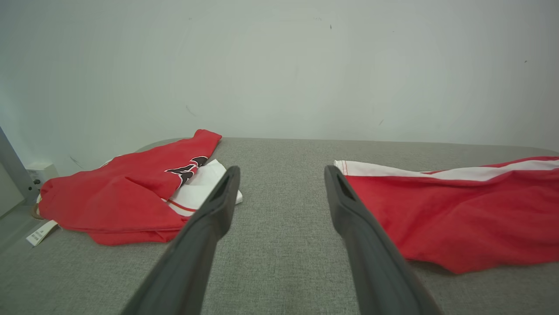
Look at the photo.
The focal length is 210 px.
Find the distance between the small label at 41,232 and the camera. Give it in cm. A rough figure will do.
About 24cm.
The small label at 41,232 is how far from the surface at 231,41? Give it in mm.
About 510mm.
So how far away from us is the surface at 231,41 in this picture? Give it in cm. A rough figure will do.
About 54cm.
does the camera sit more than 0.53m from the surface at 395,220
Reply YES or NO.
NO.
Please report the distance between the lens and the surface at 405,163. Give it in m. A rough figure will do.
About 0.36m.
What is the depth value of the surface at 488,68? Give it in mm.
About 538mm.
